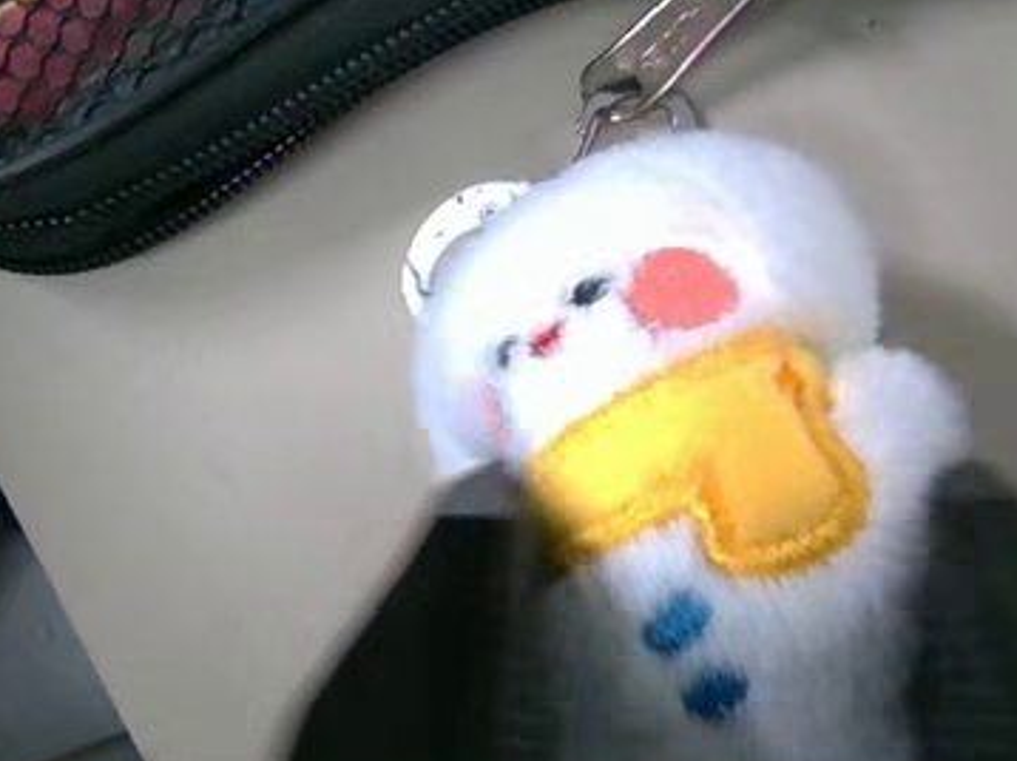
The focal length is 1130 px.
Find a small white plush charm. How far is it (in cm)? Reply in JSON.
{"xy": [683, 472], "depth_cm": 8.1}
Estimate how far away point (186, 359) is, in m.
0.144
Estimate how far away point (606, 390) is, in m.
0.087
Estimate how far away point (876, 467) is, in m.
0.083
